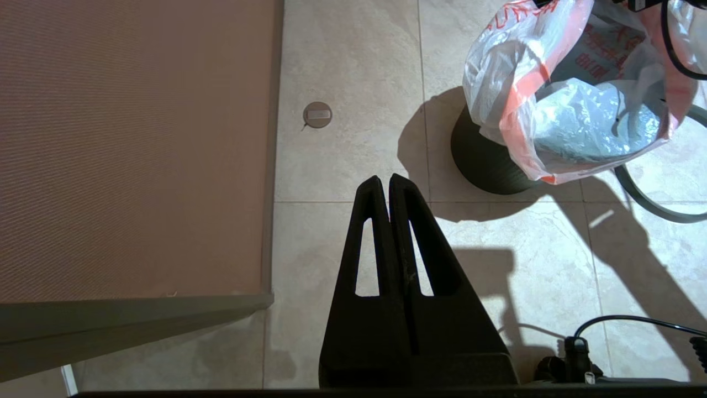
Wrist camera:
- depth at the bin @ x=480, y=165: 649 millimeters
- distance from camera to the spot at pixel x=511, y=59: 418 millimeters
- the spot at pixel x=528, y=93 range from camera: 401 millimeters
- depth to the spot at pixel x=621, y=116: 419 millimeters
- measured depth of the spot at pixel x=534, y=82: 397 millimeters
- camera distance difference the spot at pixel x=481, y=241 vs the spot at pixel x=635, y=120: 271 millimeters
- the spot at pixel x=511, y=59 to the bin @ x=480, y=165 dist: 255 millimeters
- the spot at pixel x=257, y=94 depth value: 610 millimeters
